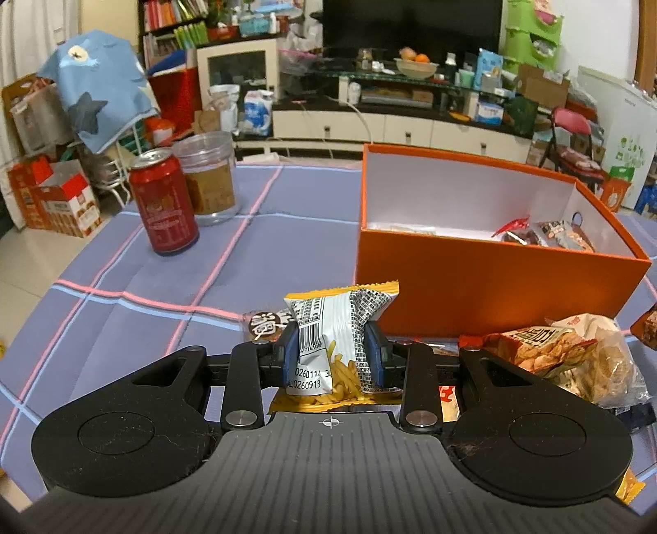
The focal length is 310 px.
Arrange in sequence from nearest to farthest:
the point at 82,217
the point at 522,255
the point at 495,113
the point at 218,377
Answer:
the point at 218,377 < the point at 522,255 < the point at 82,217 < the point at 495,113

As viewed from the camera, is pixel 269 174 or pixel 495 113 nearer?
pixel 269 174

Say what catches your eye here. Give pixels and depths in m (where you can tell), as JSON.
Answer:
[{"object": "small round snack", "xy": [263, 324], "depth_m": 0.226}, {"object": "clear plastic jar", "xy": [209, 176]}, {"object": "red can", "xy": [164, 201], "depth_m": 0.292}, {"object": "open orange box", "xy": [492, 287], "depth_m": 0.204}]

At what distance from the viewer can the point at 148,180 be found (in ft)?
0.893

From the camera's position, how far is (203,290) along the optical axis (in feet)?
0.947

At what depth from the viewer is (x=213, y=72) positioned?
1.436m

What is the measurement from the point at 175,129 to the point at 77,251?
0.906 metres

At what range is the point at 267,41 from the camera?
1.289 meters

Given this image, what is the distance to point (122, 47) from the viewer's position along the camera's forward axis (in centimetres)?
92.1

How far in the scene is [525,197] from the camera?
0.328m

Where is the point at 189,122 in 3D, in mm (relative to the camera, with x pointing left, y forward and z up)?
(838, 1499, 774)

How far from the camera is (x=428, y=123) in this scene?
4.519 ft

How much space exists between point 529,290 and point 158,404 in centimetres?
24.1

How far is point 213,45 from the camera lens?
130.5 cm

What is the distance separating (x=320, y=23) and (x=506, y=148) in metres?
1.322

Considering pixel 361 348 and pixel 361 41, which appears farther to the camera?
pixel 361 41

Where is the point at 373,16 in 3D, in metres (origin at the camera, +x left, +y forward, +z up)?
(-0.212, 1.304, 1.338)

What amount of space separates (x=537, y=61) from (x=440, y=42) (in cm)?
65.6
